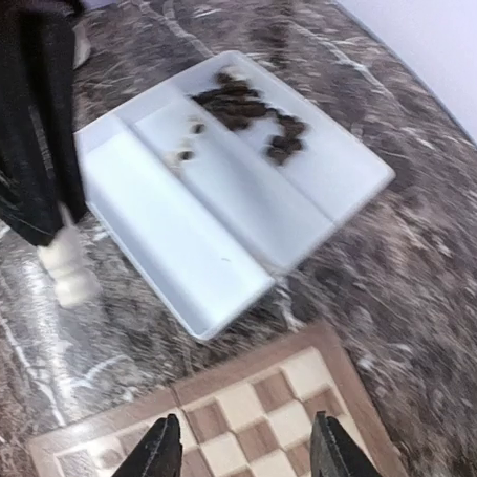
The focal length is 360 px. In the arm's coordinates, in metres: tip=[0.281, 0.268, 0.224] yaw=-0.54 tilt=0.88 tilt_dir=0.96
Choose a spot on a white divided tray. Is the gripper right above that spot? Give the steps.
White divided tray: at (214, 224)
Going straight down, the gripper lands at: (225, 416)
Gap right in the picture ≈ -0.013 m
Gap up in the picture ≈ 0.180 m
Picture right, in the arm's axes = (cos(yaw), sin(yaw)) = (cos(-0.54), sin(-0.54)) = (0.858, -0.514)
Picture up, in the arm's axes = (-sin(yaw), cos(yaw)) = (0.514, 0.858)
Move = gap right * picture right + gap up * picture up = -0.013 * (0.858, -0.514) + 0.180 * (0.514, 0.858) = (0.081, 0.161) m
New position = tip + move = (0.281, 0.268) + (0.081, 0.161) = (0.362, 0.429) m
Length of the move = sqrt(0.081^2 + 0.161^2) = 0.180 m
Lined up (within 0.02 m)? 0.180 >= 0.02, so no
